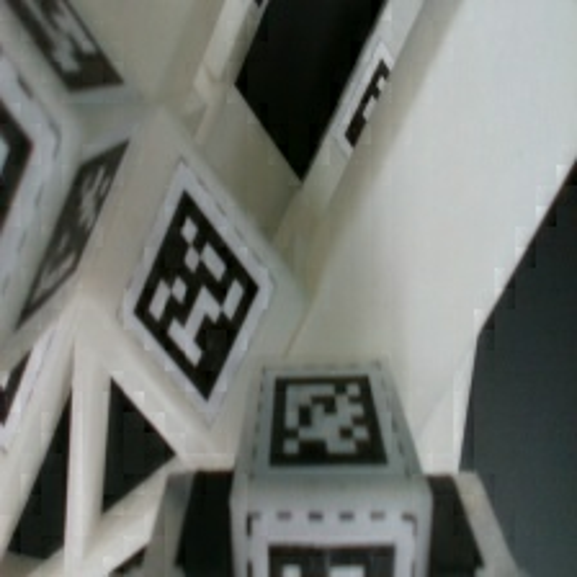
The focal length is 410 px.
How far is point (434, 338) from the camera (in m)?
0.09
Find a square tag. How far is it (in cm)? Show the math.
Position in the image: (197, 300)
Endpoints: (140, 269), (259, 316)
Span in pixels = √((259 − 140)² + (316 − 269)²) = 128 px
Real span ≈ 2.7 cm
Distance from the camera = focal length × real span / span in pixels = 410 × 2.7 / 128 = 8.6 cm
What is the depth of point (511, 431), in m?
0.21
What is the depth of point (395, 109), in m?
0.09
